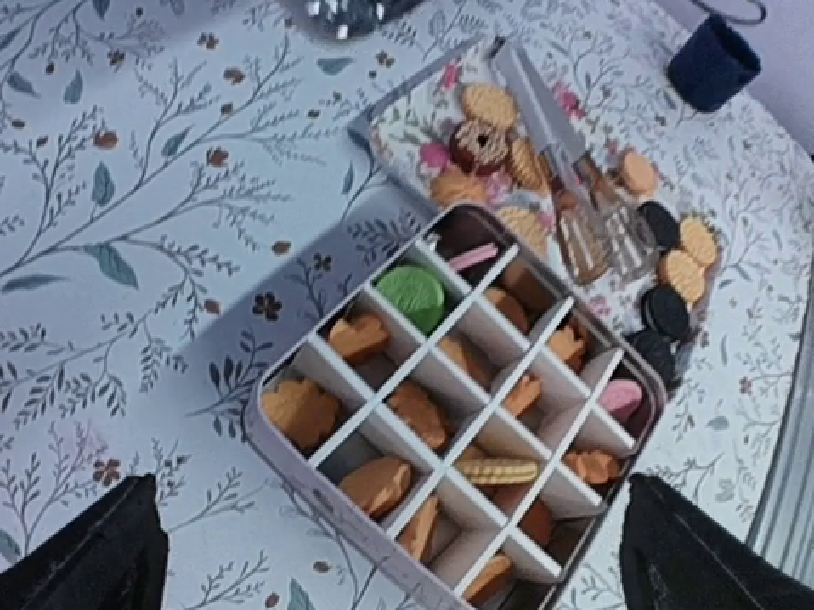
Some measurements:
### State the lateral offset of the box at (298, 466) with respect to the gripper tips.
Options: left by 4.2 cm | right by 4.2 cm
left by 4.2 cm

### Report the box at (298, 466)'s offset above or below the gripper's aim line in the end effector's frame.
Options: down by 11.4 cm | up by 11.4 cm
down by 11.4 cm

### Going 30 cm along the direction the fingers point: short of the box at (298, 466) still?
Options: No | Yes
No

